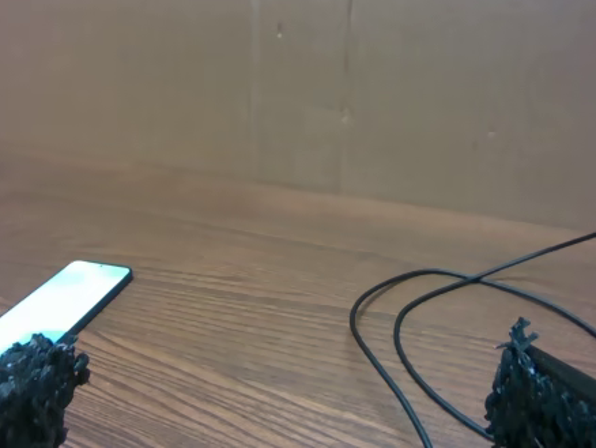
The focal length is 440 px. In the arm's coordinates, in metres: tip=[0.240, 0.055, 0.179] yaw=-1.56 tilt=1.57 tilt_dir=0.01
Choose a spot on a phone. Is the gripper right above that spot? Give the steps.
Phone: at (60, 307)
Spot straight below the gripper: below the image
Offset right in the image ≈ -0.207 m
Offset up in the image ≈ 0.254 m
Image right, in the arm's axes = (cos(yaw), sin(yaw)) = (cos(-1.56), sin(-1.56)) = (0.011, -1.000)
Image up, in the arm's axes = (-sin(yaw), cos(yaw)) = (1.000, 0.011)
Move = offset right · image right + offset up · image up = -0.207 · (0.011, -1.000) + 0.254 · (1.000, 0.011) = (0.252, 0.210) m
Goal = tip + move = (0.240, 0.055) + (0.252, 0.210) = (0.492, 0.265) m
Length of the move = √(0.252² + 0.210²) = 0.328 m
Lined up (within 0.02 m)? 0.328 ≥ 0.02, so no
